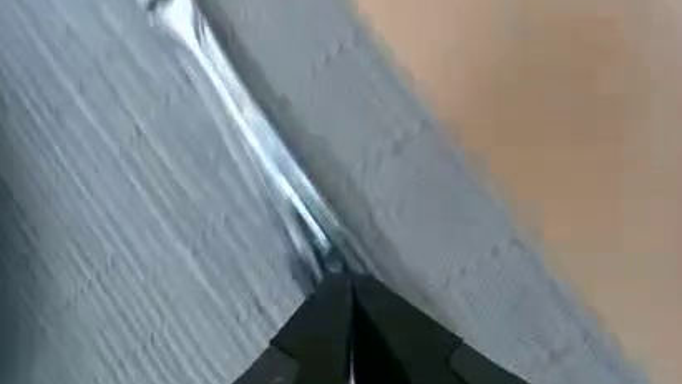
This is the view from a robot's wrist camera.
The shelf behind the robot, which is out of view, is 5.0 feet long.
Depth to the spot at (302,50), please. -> Maybe 12.6cm.
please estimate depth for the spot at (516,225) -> It's roughly 11.6cm from the lens.
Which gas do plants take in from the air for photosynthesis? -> Carbon dioxide
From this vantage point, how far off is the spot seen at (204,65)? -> The camera is 13.4cm from the spot seen at (204,65).
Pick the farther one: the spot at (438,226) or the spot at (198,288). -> I'd go with the spot at (198,288).
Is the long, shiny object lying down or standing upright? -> It is lying down on the grey surface.
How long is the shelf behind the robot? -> The shelf is 5.0 feet long.
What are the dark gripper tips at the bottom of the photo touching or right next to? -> They are at the end of a thin, shiny, silvery object.
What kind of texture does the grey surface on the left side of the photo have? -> It has fine, roughly parallel lines or ridges running diagonally.
